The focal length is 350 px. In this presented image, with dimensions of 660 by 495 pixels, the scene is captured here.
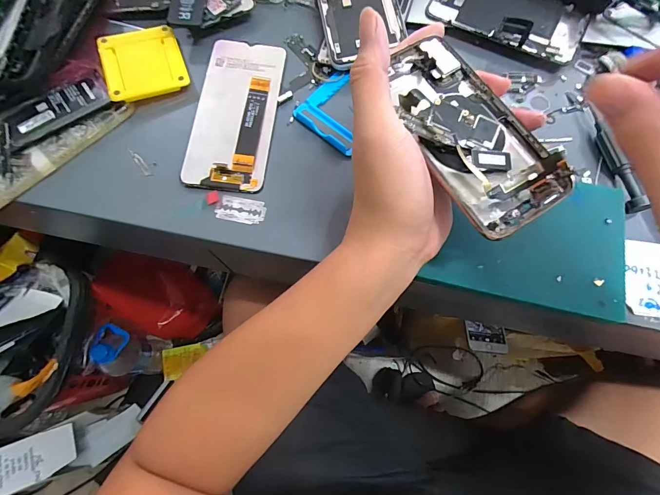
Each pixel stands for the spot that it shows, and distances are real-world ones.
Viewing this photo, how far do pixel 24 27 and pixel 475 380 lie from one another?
1.03m

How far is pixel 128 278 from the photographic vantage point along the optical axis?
2.585ft

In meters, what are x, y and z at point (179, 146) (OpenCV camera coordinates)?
(-0.135, -0.090, 0.316)

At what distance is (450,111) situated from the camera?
0.22 meters

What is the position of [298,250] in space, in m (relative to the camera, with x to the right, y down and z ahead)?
(-0.026, 0.003, 0.289)

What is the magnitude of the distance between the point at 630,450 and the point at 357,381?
0.35 metres

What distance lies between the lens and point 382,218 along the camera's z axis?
0.20 metres

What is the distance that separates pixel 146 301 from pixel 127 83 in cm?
62.0

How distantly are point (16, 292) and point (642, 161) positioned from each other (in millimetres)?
877

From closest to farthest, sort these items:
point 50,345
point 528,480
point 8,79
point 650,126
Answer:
point 650,126
point 8,79
point 528,480
point 50,345

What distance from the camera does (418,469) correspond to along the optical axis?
474 millimetres

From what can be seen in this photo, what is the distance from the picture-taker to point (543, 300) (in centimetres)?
25.5

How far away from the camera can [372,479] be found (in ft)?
1.48

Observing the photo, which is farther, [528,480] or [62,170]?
[528,480]

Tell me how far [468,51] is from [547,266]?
0.732ft

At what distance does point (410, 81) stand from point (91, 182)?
272mm

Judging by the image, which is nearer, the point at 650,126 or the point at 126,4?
the point at 650,126

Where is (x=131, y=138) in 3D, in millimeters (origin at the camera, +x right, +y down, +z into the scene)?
(-180, -100, 321)

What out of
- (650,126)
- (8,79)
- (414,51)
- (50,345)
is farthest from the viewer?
(50,345)

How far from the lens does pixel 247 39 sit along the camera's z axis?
351 mm

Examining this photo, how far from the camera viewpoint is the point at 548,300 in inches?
10.01

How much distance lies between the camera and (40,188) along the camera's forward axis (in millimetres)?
298

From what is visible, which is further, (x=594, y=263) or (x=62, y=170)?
(x=62, y=170)
